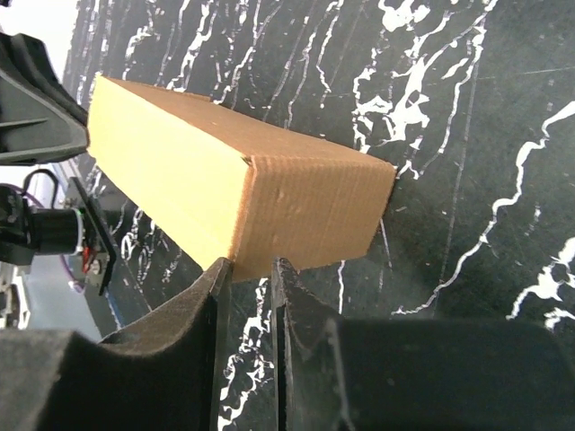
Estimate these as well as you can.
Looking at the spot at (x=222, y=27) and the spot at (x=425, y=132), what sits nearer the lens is the spot at (x=425, y=132).
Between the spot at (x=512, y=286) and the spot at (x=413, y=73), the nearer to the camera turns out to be the spot at (x=512, y=286).
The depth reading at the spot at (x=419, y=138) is 19 centimetres.
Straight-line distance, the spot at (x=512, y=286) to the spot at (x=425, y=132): 8 centimetres.
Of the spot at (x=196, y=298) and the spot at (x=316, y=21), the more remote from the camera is the spot at (x=316, y=21).
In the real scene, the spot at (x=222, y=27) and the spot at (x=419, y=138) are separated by 20 centimetres, point to point.
